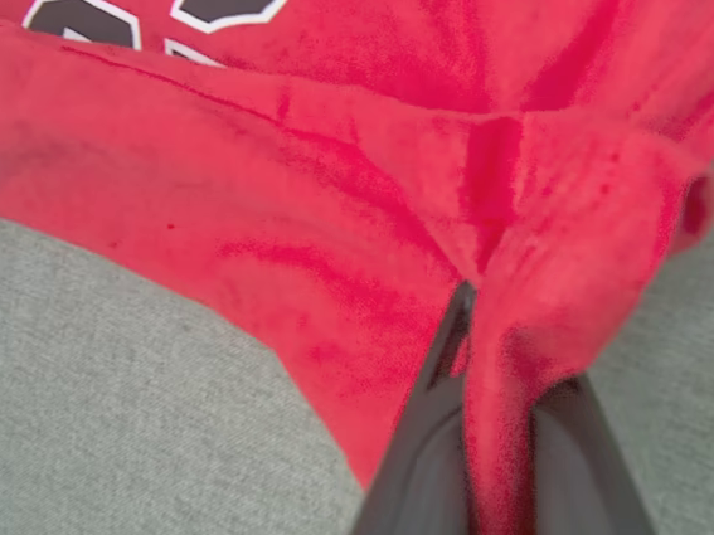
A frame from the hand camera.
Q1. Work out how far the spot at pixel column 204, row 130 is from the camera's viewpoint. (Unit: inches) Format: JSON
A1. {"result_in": 6.1}

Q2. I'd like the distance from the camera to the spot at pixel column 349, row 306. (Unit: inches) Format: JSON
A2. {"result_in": 5.7}

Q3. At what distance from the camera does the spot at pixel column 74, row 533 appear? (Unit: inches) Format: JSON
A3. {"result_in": 7.7}

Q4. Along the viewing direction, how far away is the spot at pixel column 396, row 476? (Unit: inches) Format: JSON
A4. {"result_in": 2.7}

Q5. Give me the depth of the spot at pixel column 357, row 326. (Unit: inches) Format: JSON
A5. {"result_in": 5.6}

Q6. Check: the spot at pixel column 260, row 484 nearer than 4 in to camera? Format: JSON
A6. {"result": false}

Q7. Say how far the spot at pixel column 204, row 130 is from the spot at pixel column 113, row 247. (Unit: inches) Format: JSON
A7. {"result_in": 2.0}

